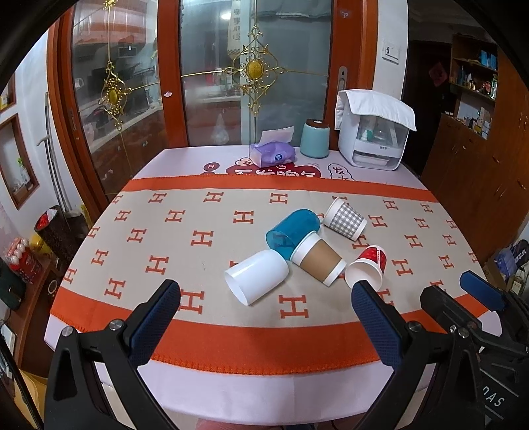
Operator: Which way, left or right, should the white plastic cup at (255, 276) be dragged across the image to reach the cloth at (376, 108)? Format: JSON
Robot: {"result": "right"}
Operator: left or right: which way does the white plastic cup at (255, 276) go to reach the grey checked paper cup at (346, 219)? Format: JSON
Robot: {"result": "right"}
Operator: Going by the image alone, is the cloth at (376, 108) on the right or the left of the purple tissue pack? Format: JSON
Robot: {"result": "right"}
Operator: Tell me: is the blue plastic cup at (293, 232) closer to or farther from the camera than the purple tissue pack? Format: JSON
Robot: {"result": "closer"}
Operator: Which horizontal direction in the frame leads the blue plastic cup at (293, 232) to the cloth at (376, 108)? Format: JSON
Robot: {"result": "right"}
